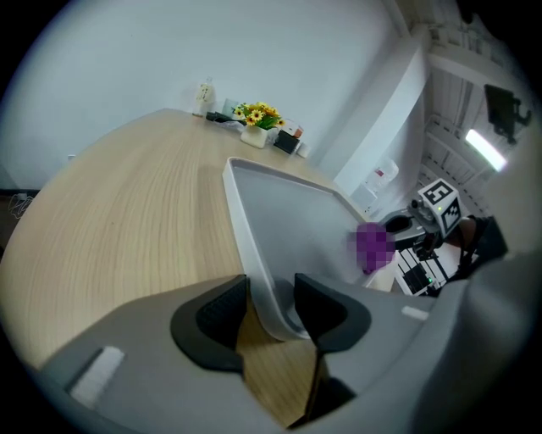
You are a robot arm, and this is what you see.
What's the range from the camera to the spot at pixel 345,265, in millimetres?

149mm

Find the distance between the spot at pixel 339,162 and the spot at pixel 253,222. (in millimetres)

1233mm

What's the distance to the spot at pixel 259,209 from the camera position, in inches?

6.2in

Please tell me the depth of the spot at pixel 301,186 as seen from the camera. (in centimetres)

32.6cm

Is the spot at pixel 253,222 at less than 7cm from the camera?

No

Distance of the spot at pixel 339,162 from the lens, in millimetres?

1059mm

